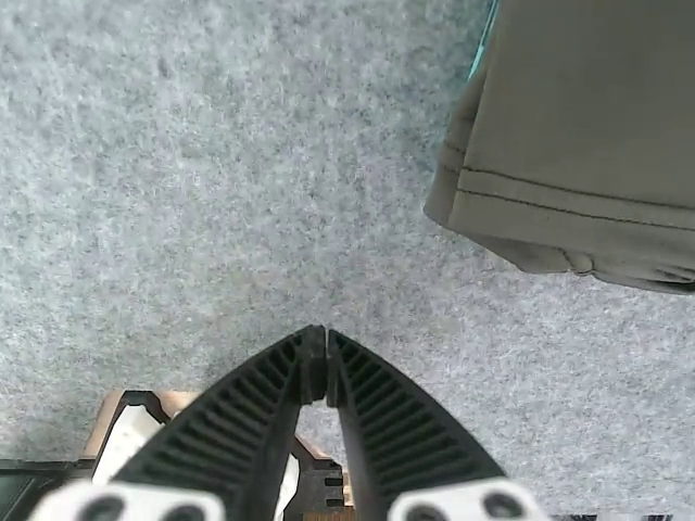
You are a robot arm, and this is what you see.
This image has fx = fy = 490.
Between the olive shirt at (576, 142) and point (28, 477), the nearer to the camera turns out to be the olive shirt at (576, 142).
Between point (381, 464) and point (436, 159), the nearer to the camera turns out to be point (381, 464).
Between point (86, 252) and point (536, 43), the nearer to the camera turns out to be point (536, 43).
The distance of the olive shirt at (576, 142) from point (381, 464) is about 11 centimetres.
